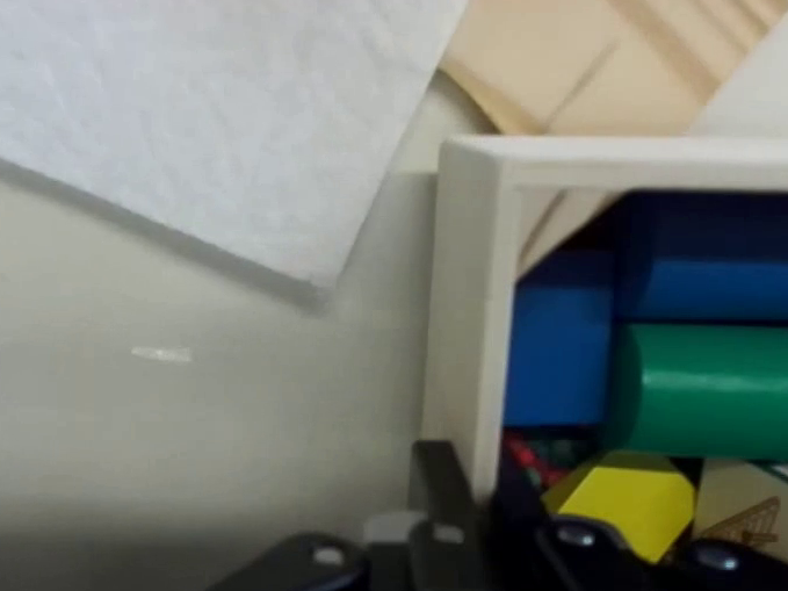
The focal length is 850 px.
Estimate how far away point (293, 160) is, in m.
0.195
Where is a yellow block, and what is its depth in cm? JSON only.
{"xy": [626, 489], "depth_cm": 18.6}
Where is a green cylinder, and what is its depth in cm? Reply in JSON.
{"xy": [723, 390], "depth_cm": 16.8}
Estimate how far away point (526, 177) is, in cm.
13.7
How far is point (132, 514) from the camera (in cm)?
23.3
